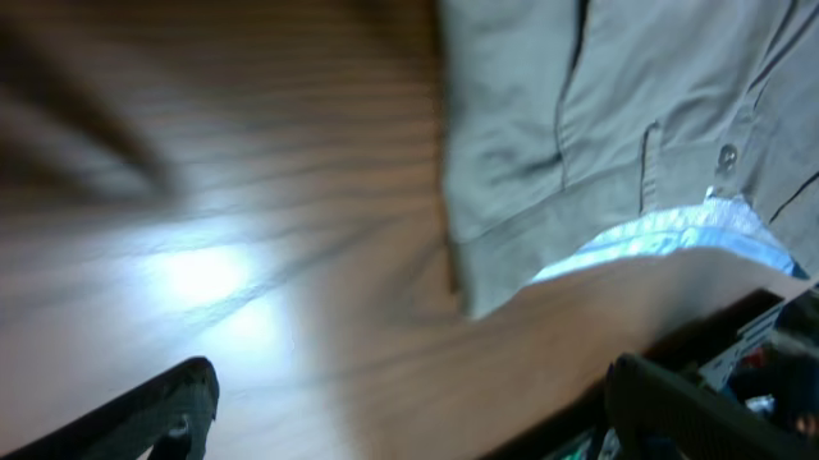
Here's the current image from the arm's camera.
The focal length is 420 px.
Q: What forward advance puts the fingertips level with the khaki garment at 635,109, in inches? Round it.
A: 6 inches.
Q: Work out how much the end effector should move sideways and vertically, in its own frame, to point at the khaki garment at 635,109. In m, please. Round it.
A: 0.11 meters right; 0.04 meters up.
